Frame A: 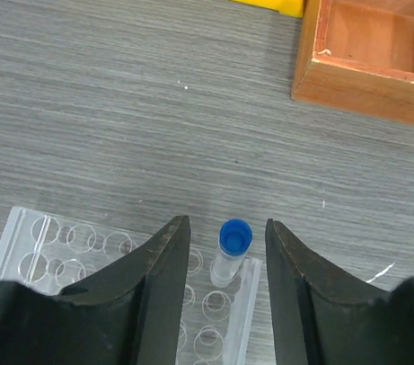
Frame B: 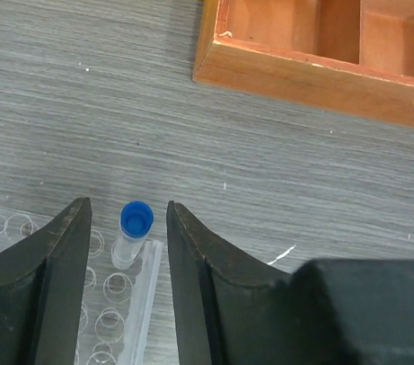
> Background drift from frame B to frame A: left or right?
Right
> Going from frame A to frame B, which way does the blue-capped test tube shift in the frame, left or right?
Left
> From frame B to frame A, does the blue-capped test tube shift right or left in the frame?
Right
